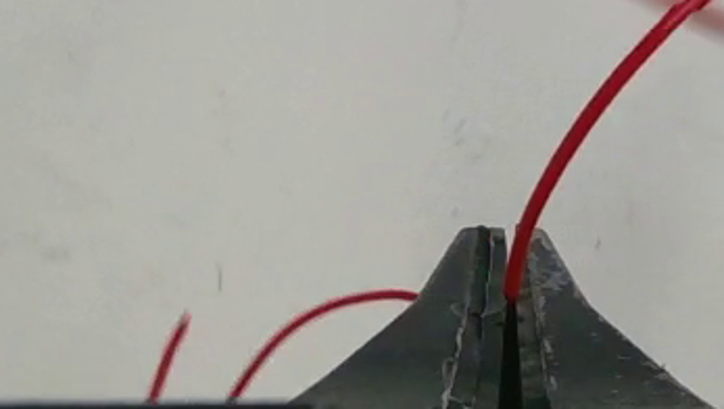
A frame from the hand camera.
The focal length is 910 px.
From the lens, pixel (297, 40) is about 47.4 centimeters away.
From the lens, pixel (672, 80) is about 48.1 centimeters away.
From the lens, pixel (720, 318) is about 41.7 centimeters away.
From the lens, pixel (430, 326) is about 10.0 centimeters away.
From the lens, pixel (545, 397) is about 7.9 centimeters away.
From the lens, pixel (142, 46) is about 46.4 centimeters away.
